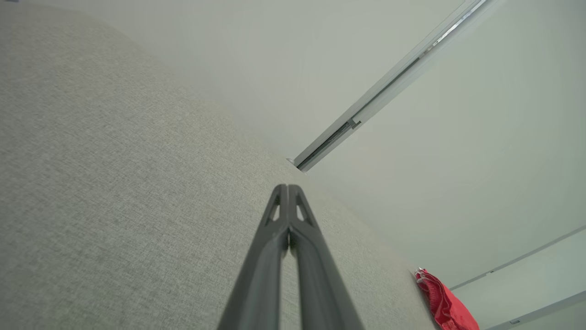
Q1. In terms of depth, which comes first from the camera: the spot at pixel (468, 293) or the spot at pixel (258, 147)?
a: the spot at pixel (468, 293)
b: the spot at pixel (258, 147)
A1. b

Q2. Now find how far the garment located at (446, 304) is from the spot at pixel (231, 101).
a: 516 millimeters
b: 779 millimeters
A2. b

Q3. depth of the spot at pixel (406, 39)
a: 315 millimeters
b: 617 millimeters
c: 863 millimeters
d: 440 millimeters
A3. b

Q4. closer to camera: the spot at pixel (202, 301) or the garment located at (446, 304)?
a: the garment located at (446, 304)
b: the spot at pixel (202, 301)
A4. b

Q5. From this vantage point, how far off is the spot at pixel (231, 101)?
a: 731 millimeters
b: 228 millimeters
c: 408 millimeters
A5. a

Q6. From where this photo was taken, how far away is the spot at pixel (156, 242)?
a: 98 millimeters
b: 177 millimeters
A6. b

Q7. What's the range from the camera to the spot at pixel (541, 149)?
a: 1595 millimeters
b: 744 millimeters
A7. b

